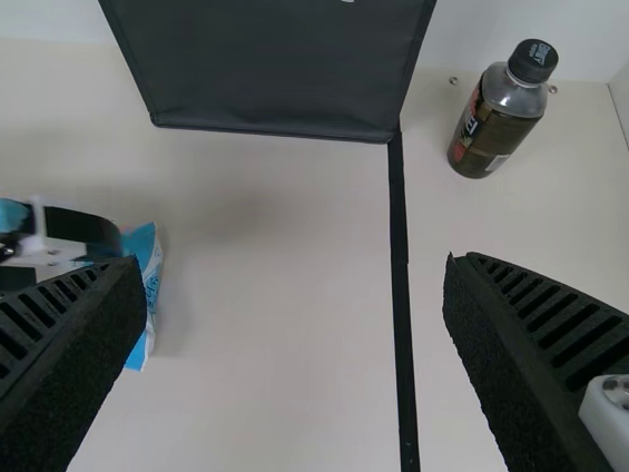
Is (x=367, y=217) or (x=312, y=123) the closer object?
(x=367, y=217)

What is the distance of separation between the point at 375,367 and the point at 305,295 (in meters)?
0.100

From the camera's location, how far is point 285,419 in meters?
0.398

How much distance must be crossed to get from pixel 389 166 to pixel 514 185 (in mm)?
155

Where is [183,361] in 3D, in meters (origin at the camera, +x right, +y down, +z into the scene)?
(-0.125, 0.119, 0.417)

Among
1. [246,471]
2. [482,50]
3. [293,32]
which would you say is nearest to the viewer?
[246,471]

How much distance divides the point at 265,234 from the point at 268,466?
0.227 meters

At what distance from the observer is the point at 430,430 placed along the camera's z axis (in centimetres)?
39.8

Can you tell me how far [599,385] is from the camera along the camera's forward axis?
0.200 feet

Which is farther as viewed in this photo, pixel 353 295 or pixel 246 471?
pixel 353 295

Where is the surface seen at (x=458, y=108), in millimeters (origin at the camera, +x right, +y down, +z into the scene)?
(191, -169, 574)

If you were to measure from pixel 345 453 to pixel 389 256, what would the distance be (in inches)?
7.88

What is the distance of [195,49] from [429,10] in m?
0.228

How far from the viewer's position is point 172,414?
39.6 cm

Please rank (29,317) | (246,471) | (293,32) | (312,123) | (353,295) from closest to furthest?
1. (29,317)
2. (246,471)
3. (293,32)
4. (353,295)
5. (312,123)

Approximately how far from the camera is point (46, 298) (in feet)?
0.301

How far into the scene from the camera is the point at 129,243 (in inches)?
16.60

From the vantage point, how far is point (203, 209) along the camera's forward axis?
490mm

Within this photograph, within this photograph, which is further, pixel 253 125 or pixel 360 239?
pixel 253 125

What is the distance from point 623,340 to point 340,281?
1.274ft

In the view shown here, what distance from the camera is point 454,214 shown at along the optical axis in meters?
0.501

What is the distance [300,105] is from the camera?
1.644ft

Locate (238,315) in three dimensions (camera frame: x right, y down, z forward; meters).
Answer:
(-0.075, 0.080, 0.439)
